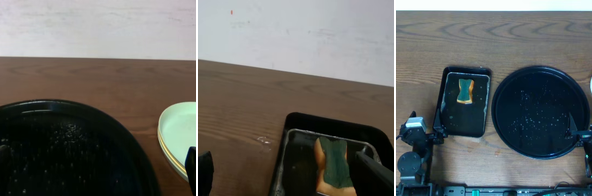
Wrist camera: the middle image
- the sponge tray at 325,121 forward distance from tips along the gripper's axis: 22cm
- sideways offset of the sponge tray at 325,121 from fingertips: right by 8cm
